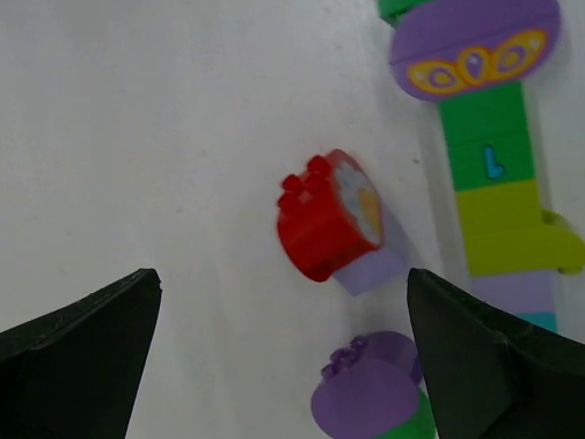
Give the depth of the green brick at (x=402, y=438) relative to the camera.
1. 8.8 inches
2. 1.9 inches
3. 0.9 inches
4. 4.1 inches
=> 1. 8.8 inches
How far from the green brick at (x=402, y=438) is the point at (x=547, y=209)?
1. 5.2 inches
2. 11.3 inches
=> 1. 5.2 inches
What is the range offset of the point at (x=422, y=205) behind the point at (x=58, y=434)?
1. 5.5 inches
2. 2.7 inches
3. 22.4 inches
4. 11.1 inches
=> 1. 5.5 inches
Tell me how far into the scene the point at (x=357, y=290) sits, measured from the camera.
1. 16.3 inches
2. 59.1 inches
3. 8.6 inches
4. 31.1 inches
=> 3. 8.6 inches
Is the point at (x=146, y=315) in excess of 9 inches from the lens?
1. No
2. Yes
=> 1. No
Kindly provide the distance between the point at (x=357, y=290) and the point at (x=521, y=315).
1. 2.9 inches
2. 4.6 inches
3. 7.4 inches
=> 1. 2.9 inches
